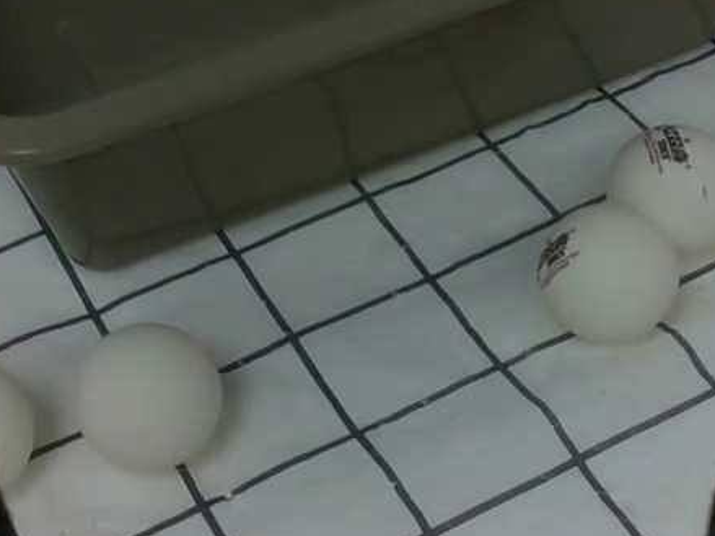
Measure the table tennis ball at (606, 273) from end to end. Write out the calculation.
True size ~ 3.9 cm
Edge pixels: (553, 229), (662, 320)
Size in the image = sqrt((662 - 553)**2 + (320 - 229)**2) = 142 px
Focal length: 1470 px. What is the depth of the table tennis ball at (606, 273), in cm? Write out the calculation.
Depth = focal length * true size / size in the image = 1470 * 3.9 / 142 = 40.4 cm
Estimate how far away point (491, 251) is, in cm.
45.3
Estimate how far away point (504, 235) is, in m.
0.46
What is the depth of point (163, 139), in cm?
39.6
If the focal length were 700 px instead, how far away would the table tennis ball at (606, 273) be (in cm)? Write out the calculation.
Depth = focal length * true size / size in the image = 700 * 3.9 / 142 = 19.2 cm
